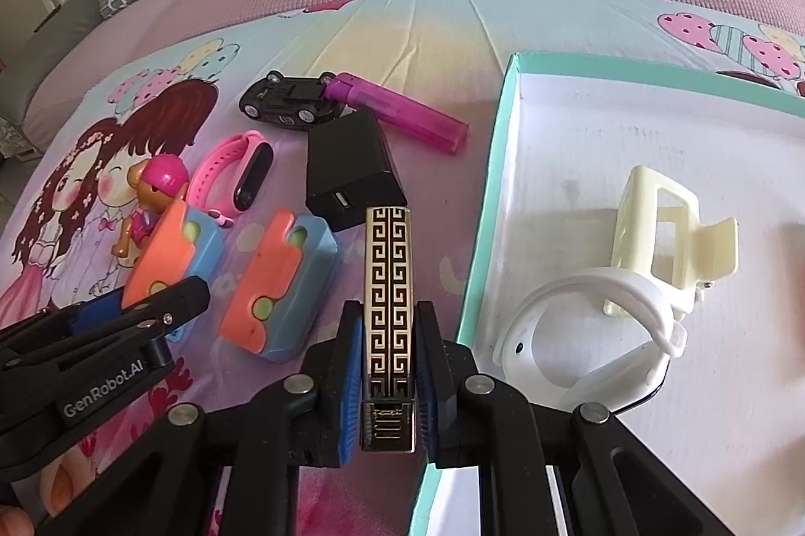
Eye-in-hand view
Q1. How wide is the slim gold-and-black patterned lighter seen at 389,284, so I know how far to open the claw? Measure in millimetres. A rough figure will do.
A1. About 14 millimeters, judging by the image.

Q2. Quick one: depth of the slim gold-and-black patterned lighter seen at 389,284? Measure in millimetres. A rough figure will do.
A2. Around 116 millimeters.

